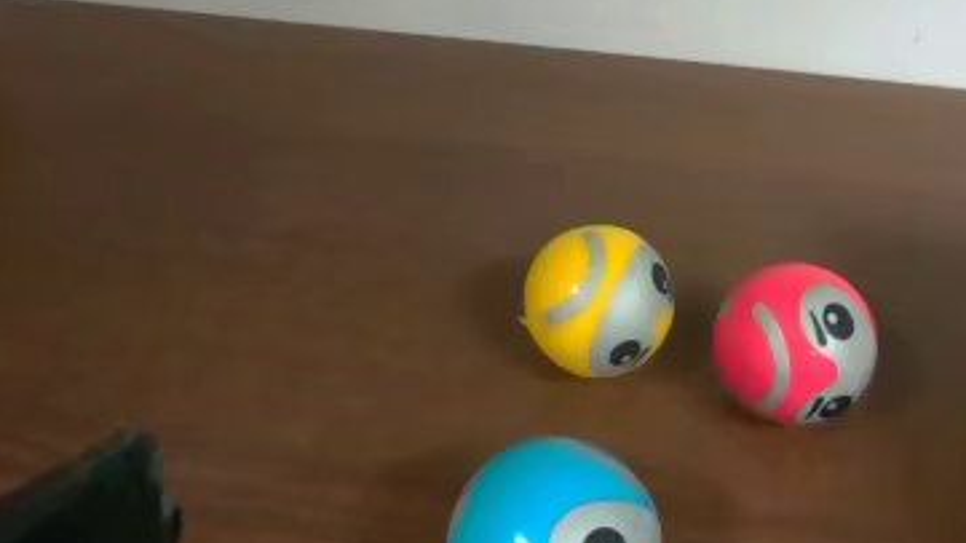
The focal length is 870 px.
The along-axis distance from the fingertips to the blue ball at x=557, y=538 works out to 8.5cm.
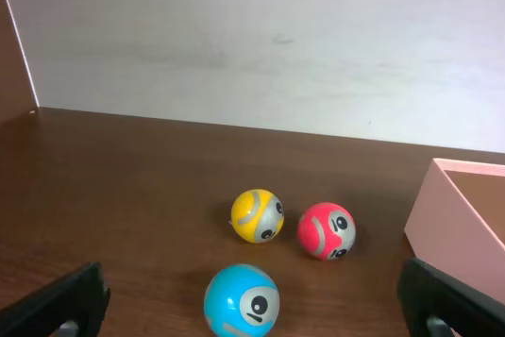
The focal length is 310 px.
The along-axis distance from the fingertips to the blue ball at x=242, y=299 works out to 8.5cm.
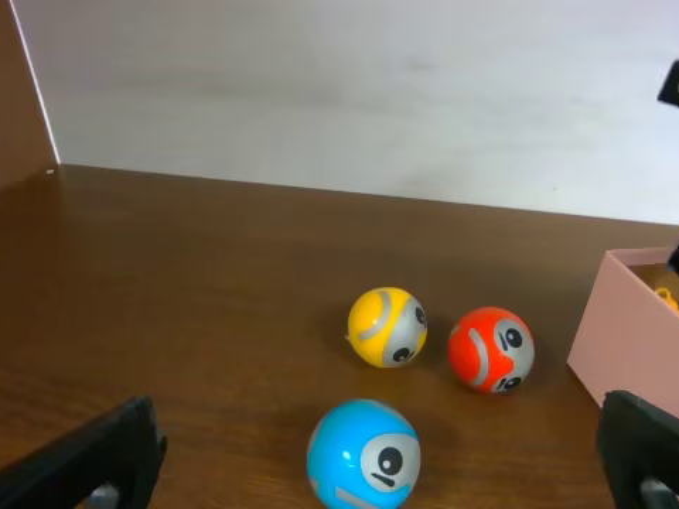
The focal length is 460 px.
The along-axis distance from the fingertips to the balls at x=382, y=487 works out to 7.5cm.
